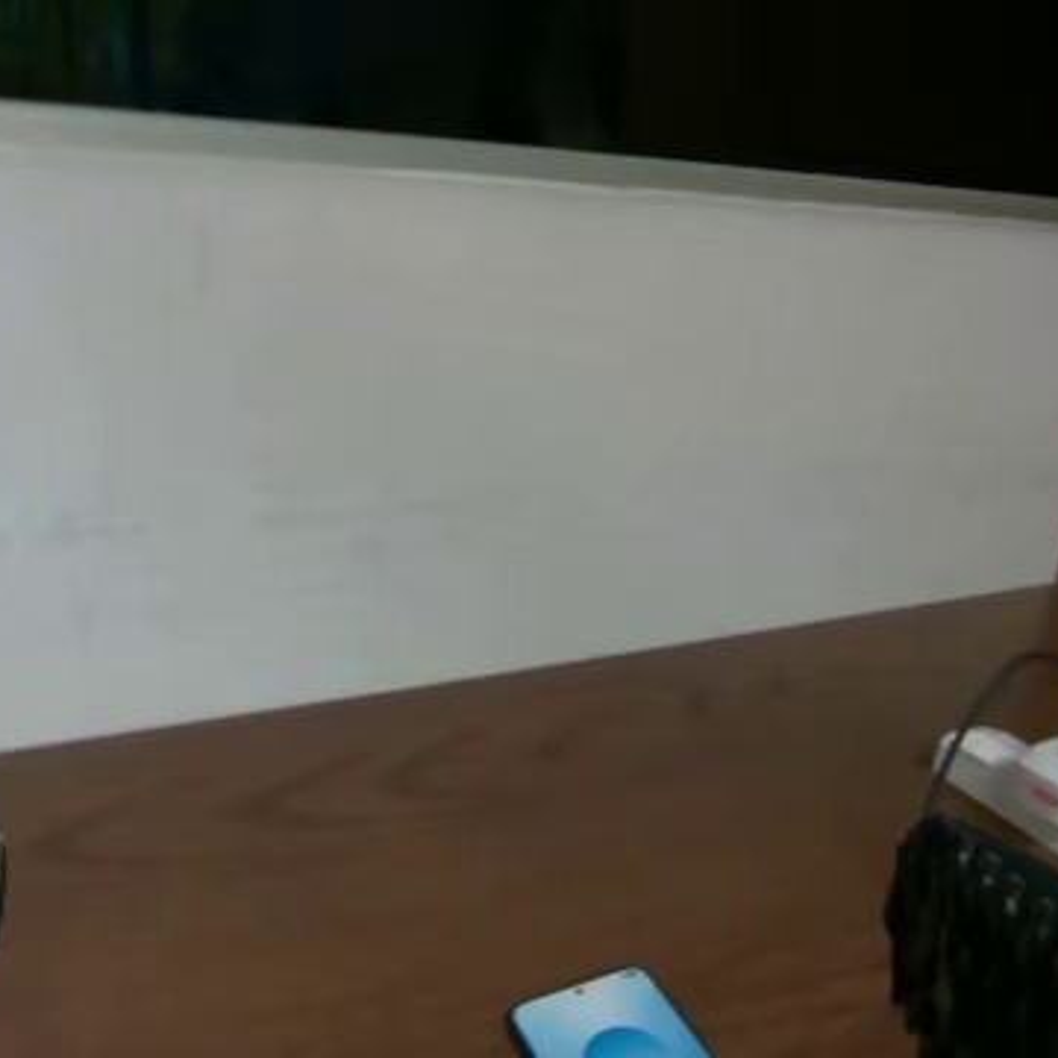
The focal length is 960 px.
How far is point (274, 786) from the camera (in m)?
0.585
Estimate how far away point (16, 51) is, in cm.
57.9
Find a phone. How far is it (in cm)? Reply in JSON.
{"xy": [624, 1003], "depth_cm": 43.6}
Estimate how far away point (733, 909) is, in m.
0.514
